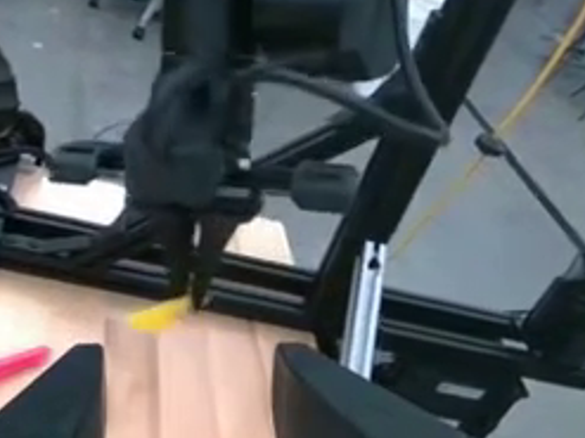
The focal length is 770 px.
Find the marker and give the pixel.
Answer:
(166, 313)

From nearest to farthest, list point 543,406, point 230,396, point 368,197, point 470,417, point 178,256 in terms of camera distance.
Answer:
point 178,256 → point 230,396 → point 368,197 → point 470,417 → point 543,406

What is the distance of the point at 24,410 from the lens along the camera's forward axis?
7.7 centimetres

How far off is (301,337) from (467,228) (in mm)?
2464

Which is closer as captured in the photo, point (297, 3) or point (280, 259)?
point (297, 3)

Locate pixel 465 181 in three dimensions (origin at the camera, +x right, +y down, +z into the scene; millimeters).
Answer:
(654, -146, 3250)

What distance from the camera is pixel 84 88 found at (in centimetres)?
297.6

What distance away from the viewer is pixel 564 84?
5.38 m

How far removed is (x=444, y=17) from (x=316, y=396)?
534 mm

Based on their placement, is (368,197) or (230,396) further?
(368,197)

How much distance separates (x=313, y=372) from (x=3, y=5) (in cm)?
374.9

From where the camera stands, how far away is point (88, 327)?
2.003ft

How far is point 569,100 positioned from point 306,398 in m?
5.30

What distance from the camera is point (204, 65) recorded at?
0.41 metres

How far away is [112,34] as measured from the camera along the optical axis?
3576 millimetres

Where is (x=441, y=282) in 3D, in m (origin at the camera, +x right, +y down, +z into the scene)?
(0.465, 0.211, 2.656)

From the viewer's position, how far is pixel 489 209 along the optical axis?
10.882 feet

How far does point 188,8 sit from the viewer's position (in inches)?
16.18
